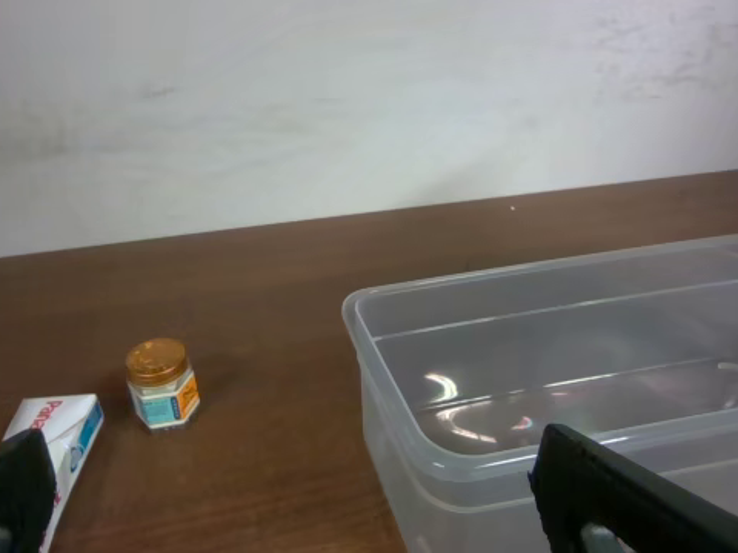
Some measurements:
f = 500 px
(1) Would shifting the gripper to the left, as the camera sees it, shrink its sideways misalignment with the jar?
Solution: yes
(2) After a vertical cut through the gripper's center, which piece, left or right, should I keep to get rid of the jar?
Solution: right
